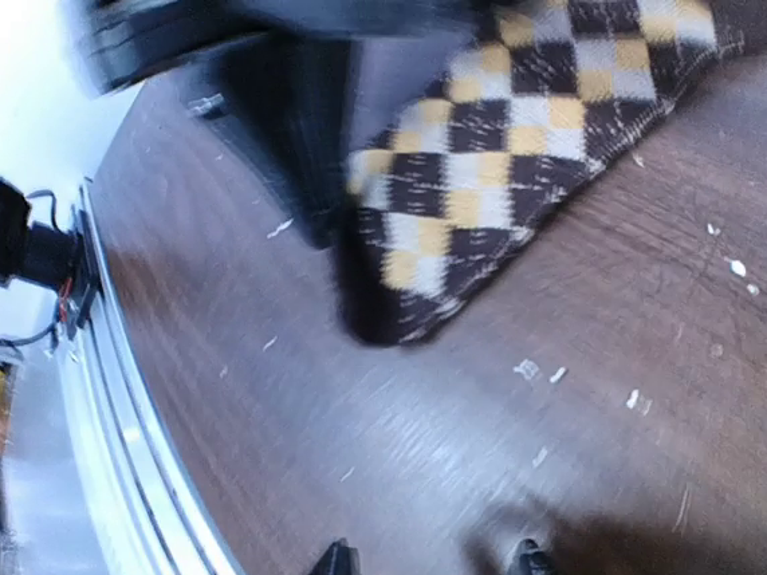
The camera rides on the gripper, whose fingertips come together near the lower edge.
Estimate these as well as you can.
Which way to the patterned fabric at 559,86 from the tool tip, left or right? Right, no doubt.
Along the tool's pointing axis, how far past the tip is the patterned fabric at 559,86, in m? Close to 0.080 meters.
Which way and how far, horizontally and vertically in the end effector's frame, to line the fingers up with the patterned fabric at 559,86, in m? Move 0.040 meters right and 0.103 meters up.
